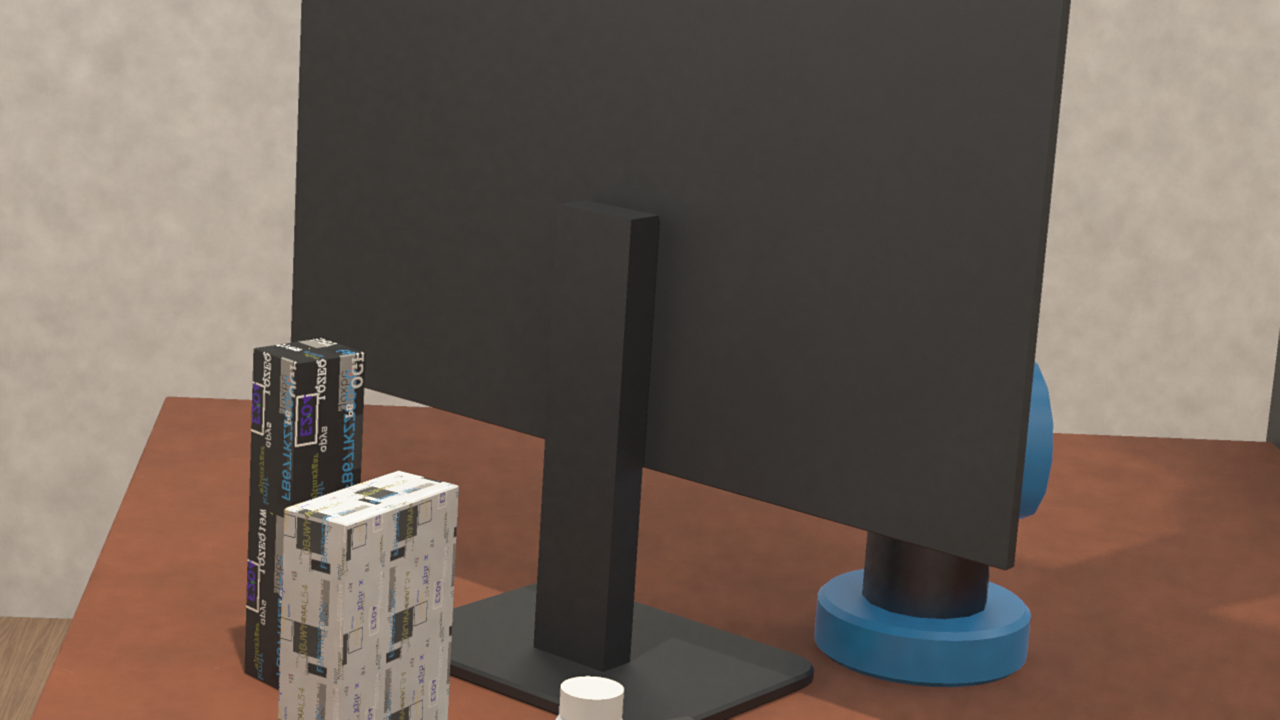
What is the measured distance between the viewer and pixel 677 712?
1451mm

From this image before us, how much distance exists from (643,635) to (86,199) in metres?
2.174

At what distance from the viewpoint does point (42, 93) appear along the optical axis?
352.9 centimetres

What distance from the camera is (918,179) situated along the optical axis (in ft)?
4.430

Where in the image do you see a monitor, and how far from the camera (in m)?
(689,280), 1.458 m

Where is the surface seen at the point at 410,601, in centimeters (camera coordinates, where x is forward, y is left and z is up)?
(126.8, 11.3, -11.9)

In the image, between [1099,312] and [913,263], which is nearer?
[913,263]

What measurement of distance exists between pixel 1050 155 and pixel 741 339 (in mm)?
225

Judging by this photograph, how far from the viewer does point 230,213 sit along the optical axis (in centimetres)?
358.9

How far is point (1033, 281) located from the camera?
4.311ft

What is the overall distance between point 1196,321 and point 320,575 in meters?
2.693

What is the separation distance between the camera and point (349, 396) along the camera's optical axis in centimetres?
145.5

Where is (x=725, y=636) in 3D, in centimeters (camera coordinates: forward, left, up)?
(158.2, -5.3, -17.0)

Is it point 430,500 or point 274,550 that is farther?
point 274,550

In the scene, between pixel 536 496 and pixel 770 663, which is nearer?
pixel 770 663

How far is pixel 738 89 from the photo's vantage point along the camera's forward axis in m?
1.417

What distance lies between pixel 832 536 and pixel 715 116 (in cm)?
49.0

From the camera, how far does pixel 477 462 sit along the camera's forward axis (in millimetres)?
1964
